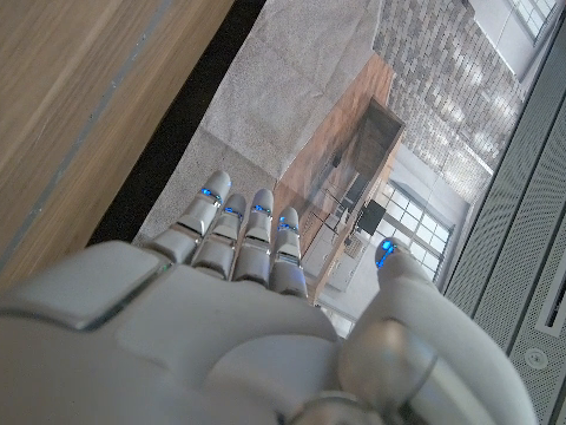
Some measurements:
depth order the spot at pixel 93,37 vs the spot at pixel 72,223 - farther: The spot at pixel 72,223
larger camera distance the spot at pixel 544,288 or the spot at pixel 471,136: The spot at pixel 544,288
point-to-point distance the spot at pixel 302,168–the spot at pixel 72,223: 43.0 centimetres
